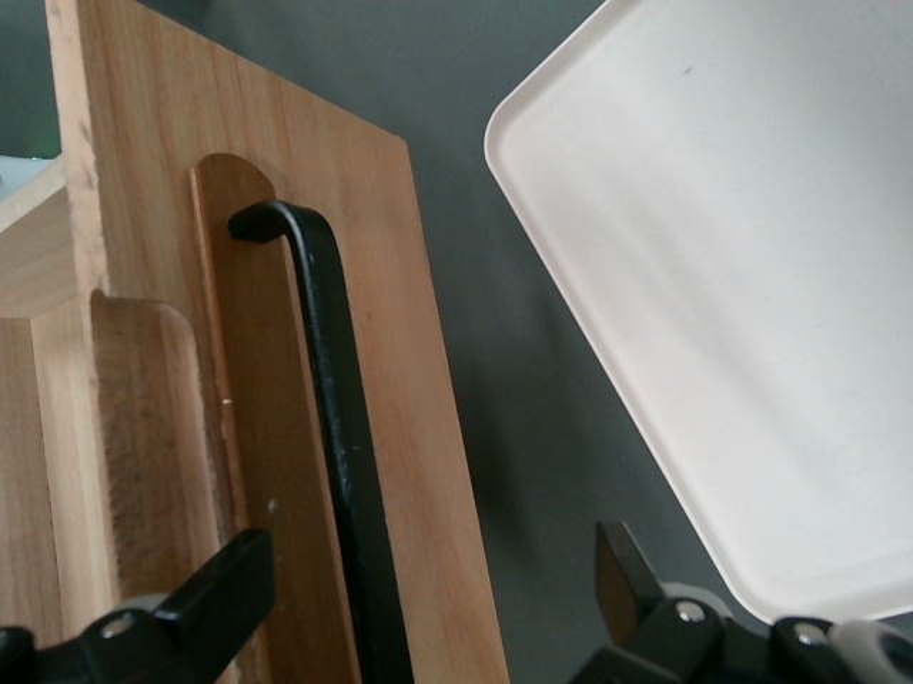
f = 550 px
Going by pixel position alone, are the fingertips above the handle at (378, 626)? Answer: Yes.
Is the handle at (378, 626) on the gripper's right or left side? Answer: The handle at (378, 626)? left.
